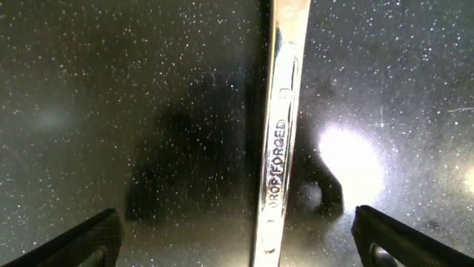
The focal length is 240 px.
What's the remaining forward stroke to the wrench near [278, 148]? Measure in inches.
Something like 0.6 in.

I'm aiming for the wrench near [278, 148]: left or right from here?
Right.

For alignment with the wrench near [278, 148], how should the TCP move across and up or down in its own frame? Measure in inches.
It's 0.7 in to the right and 1.1 in up.

